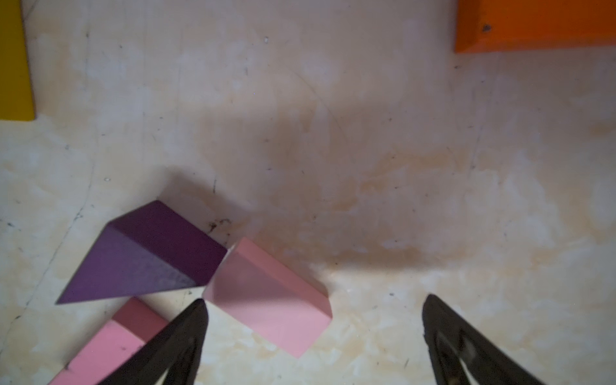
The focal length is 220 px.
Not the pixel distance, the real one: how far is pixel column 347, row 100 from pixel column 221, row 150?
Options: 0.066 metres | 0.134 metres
0.066 metres
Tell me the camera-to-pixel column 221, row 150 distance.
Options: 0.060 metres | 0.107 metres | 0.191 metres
0.107 metres
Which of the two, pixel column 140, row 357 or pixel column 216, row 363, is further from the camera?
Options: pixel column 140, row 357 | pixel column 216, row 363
pixel column 216, row 363
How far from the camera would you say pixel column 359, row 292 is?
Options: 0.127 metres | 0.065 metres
0.127 metres
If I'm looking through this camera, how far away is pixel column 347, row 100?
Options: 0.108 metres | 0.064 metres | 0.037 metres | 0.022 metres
0.108 metres
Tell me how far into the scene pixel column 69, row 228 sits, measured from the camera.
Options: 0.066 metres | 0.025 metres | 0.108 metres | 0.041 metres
0.108 metres
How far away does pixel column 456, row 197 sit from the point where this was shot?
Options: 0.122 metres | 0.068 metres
0.122 metres
